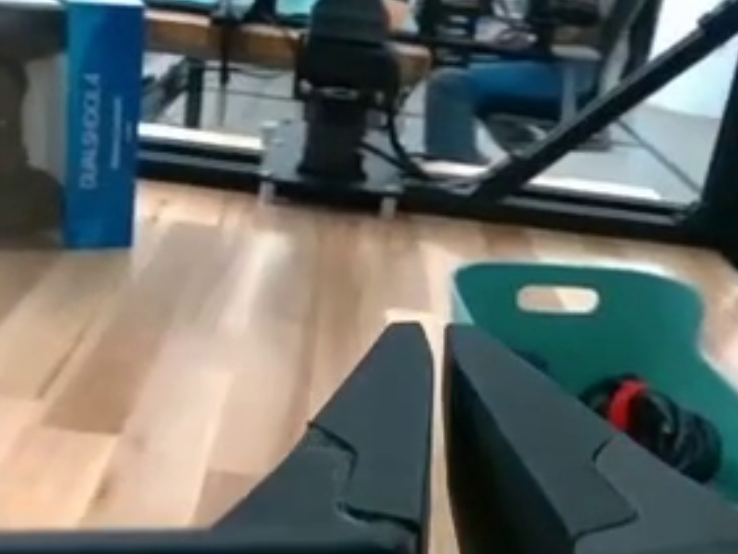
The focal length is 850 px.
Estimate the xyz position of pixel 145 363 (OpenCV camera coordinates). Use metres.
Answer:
(-0.120, 0.046, 0.461)

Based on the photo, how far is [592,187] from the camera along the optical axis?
2.636 ft

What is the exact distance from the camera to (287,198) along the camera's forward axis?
0.721 metres

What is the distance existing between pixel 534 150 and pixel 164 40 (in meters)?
1.072

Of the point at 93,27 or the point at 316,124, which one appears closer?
the point at 93,27

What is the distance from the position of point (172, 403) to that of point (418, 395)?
1.201 feet

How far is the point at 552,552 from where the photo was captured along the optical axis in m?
0.064

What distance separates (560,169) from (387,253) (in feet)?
0.883

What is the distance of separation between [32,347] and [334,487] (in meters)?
0.431

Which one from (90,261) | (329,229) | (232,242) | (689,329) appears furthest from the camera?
(329,229)

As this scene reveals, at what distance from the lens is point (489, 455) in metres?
0.081

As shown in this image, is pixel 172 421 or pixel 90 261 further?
pixel 90 261

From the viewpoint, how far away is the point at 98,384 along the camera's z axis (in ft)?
1.435

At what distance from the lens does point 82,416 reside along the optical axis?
16.25 inches

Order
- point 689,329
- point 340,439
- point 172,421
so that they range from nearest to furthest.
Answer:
point 340,439 < point 172,421 < point 689,329

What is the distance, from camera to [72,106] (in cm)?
54.3

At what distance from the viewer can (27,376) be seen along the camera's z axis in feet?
1.430

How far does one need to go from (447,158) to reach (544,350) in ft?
1.098

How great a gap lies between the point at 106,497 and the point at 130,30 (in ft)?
0.998

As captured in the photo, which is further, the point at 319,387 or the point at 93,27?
the point at 93,27

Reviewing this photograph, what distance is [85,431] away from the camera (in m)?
0.401

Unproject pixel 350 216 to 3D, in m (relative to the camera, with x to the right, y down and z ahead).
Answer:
(-0.015, -0.051, 0.704)

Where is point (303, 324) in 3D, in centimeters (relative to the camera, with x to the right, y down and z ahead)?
(-4.0, 2.8, 52.6)
